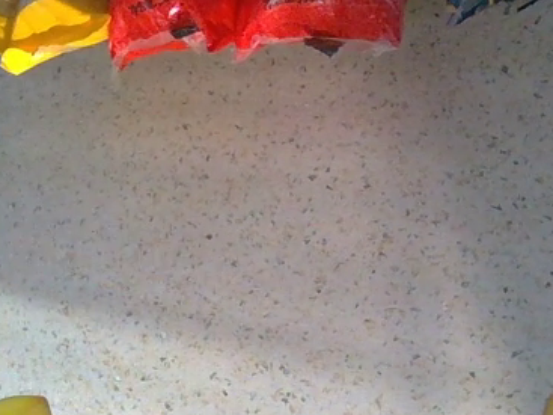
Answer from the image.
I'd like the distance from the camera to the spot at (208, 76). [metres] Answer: 0.369 metres
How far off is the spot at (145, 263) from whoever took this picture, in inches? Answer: 14.2 inches
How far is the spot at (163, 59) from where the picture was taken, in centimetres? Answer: 39.0 centimetres
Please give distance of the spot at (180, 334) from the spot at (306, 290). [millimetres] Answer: 83 millimetres
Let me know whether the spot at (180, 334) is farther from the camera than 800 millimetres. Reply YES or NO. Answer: NO
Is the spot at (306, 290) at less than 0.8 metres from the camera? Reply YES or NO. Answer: YES
